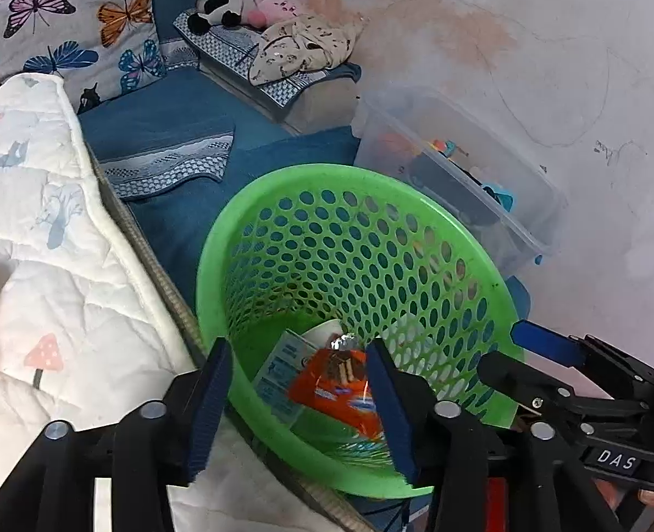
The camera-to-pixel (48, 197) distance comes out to 18.9 cm.
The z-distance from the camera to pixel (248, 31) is 83.7 cm.
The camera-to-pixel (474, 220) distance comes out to 54.5 cm.
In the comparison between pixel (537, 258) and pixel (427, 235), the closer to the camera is pixel (427, 235).
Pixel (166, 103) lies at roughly 82.4 cm from the camera.
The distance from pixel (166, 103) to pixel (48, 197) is 80.4 cm.
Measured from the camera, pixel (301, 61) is 72.5 cm away.
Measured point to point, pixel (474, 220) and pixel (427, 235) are 26.4 cm apart.
